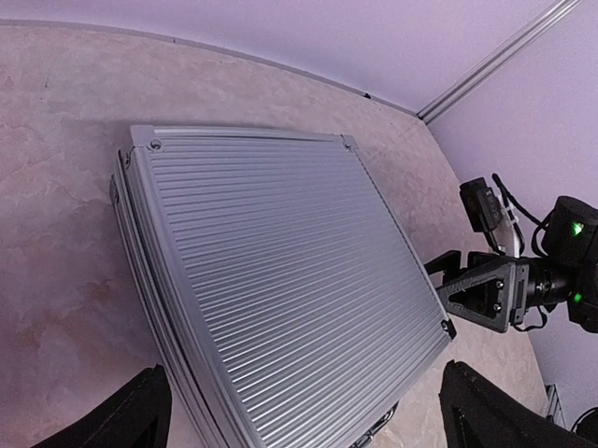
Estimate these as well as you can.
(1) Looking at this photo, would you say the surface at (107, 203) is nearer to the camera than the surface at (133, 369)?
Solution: Nope
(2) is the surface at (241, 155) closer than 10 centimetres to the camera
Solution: Nope
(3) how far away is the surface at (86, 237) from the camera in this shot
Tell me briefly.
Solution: The depth is 18 centimetres.
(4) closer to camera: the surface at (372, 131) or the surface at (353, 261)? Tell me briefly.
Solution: The surface at (353, 261) is the nearer one.
